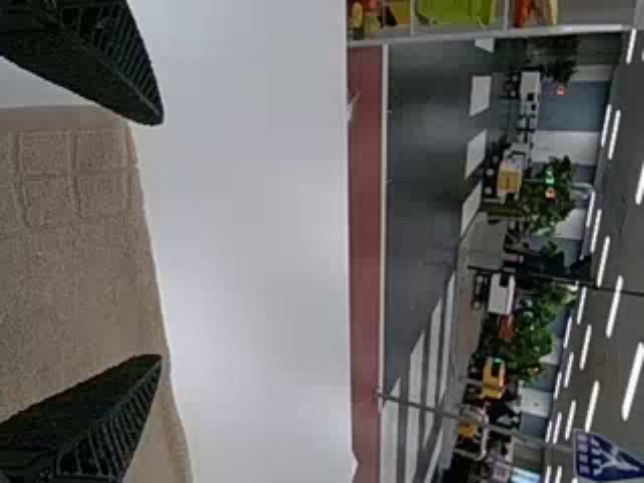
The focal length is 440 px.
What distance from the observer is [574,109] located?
11053mm

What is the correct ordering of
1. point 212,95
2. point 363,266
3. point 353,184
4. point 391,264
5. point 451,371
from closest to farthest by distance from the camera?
point 212,95 < point 353,184 < point 363,266 < point 391,264 < point 451,371

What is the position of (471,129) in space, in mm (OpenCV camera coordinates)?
(2292, -1706, 6553)

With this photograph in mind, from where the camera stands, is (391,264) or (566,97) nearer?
(391,264)

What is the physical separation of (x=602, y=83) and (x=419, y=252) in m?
9.690

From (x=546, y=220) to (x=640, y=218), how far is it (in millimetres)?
1789

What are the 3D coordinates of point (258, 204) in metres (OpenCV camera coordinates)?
(-0.068, -0.040, 0.477)

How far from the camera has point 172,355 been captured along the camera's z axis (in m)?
0.397

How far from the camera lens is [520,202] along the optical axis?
8543mm

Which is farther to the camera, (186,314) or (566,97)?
(566,97)

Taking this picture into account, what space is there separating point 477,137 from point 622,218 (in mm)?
3632

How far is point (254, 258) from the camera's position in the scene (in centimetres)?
48.4

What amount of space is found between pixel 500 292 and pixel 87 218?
8.610 metres

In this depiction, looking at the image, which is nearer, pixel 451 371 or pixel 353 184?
pixel 353 184

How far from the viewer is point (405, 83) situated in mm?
3454

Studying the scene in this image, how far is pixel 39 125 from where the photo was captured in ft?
0.838

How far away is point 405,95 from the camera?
3496mm

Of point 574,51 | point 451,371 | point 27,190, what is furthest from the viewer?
point 574,51

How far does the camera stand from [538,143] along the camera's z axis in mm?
11343

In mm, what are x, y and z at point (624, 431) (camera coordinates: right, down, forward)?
(4461, 2806, 6198)

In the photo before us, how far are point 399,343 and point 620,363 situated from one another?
483.3 cm

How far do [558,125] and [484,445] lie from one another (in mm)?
8204

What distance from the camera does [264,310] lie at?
1.696 ft
